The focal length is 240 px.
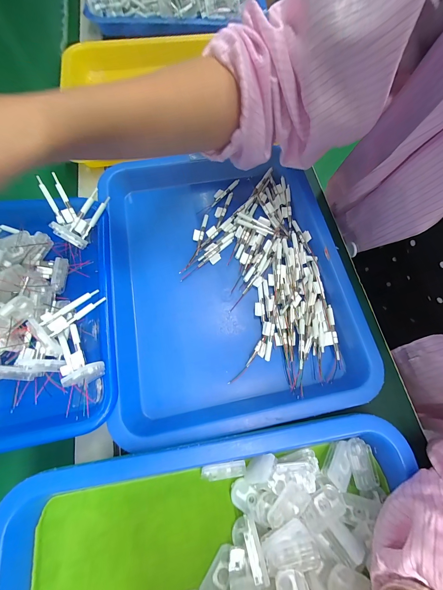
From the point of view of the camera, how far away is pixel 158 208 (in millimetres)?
338

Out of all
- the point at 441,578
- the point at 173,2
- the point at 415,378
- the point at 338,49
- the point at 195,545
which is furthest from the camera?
the point at 173,2

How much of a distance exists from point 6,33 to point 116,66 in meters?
0.785

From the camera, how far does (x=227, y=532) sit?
20.0cm

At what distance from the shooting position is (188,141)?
0.689ft

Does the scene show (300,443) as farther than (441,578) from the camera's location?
Yes

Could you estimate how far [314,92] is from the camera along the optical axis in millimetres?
189

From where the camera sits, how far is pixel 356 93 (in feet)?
0.601

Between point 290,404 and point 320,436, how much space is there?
0.033 meters

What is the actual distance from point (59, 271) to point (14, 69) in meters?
1.194

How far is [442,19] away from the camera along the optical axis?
154mm

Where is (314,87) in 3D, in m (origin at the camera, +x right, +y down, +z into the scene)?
(0.072, -0.161, 0.187)

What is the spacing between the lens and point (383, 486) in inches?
8.21

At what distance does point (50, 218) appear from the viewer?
0.973 feet

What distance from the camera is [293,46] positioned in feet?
0.609

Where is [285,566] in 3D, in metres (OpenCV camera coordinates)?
(0.045, 0.190, 0.169)

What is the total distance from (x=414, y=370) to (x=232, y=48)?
335 millimetres

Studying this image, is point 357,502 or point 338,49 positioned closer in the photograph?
point 338,49

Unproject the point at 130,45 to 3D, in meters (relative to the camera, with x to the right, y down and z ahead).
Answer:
(-0.148, -0.407, 0.396)

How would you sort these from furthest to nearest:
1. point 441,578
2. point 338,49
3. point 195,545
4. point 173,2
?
point 173,2 → point 195,545 → point 338,49 → point 441,578

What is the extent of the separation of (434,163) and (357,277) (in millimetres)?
159

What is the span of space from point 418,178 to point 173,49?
0.459 m
